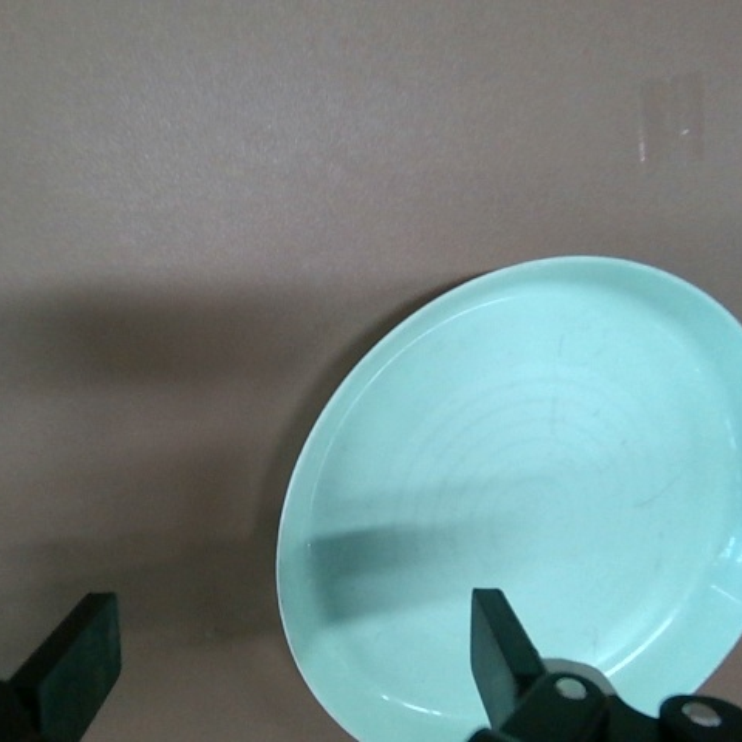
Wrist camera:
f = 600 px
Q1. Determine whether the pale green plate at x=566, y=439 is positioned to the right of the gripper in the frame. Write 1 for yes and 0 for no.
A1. 1

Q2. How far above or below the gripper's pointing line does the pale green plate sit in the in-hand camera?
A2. Up: 3.8 centimetres

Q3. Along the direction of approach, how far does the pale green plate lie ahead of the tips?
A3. 4.1 centimetres

